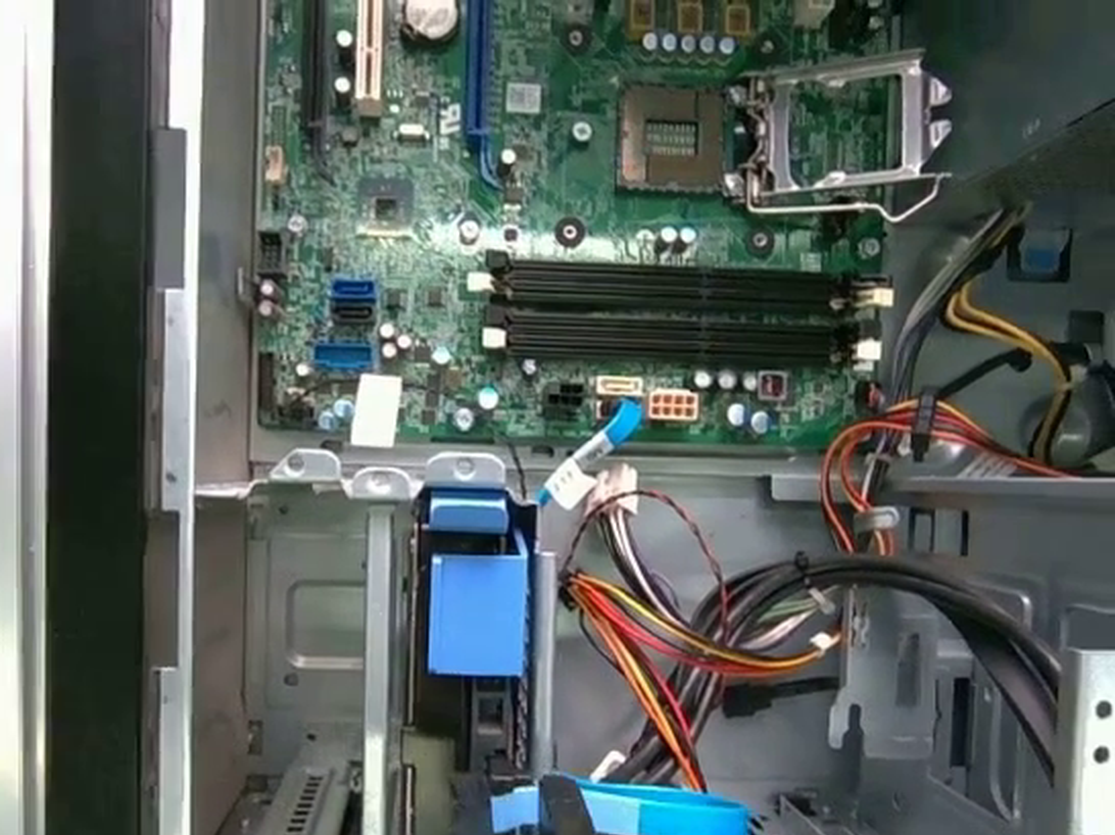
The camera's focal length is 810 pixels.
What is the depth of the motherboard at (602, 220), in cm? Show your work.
Real size ~ 24.6 cm
Edge pixels: (257, 214), (882, 225)
Size in pixels = sqrt((882 - 257)**2 + (225 - 214)**2) = 625 px
Distance from the camera = focal length * real size / size in pixels = 810 * 24.6 / 625 = 31.9 cm
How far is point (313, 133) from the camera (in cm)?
30.7
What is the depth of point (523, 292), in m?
0.310
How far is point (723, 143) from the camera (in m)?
0.315
